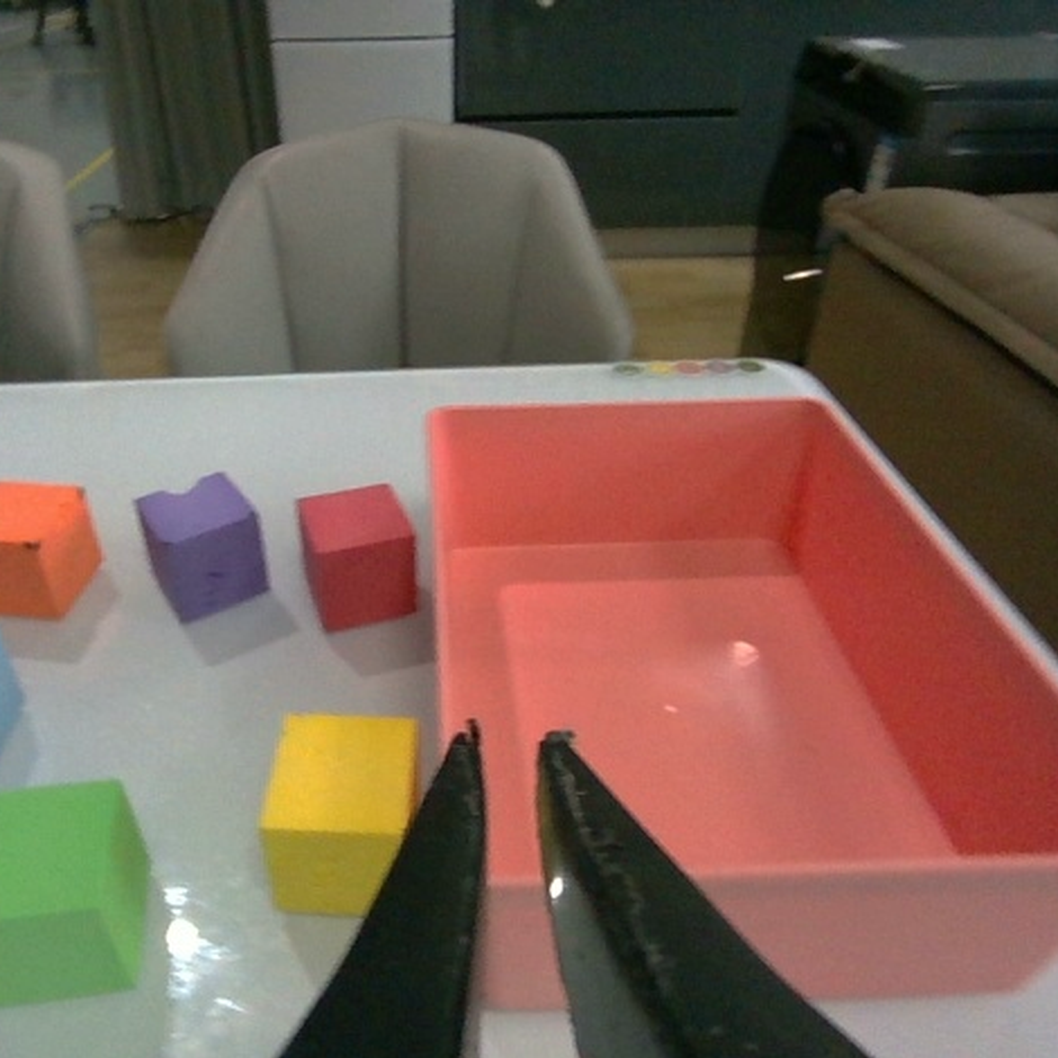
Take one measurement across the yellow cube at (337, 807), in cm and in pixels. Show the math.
Physical size ≈ 8.5 cm
Opposite edges: (332, 914), (342, 716)
Apparent size = sqrt((342 - 332)^2 + (914 - 716)^2) = 198 px
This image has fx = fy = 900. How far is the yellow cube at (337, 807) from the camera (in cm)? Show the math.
Distance from the camera = focal length * physical size / apparent size = 900 * 8.5 / 198 = 38.6 cm
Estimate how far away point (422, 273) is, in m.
1.013
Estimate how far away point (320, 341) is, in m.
1.029
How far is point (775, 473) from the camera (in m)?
0.571
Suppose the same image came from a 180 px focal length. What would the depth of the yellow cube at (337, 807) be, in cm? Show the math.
Distance from the camera = focal length * physical size / apparent size = 180 * 8.5 / 198 = 7.7 cm
